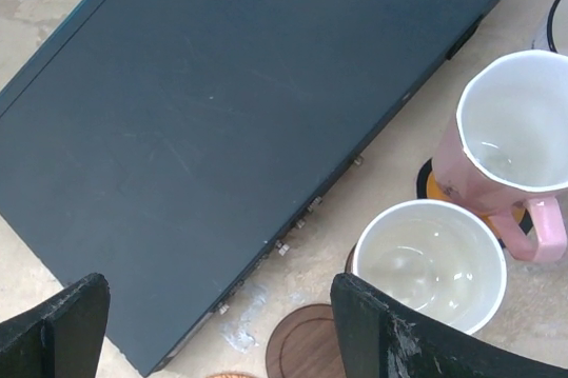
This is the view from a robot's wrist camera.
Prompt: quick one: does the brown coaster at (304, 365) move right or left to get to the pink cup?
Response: right

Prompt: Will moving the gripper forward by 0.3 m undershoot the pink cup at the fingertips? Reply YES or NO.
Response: NO

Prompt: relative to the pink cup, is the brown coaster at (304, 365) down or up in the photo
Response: down

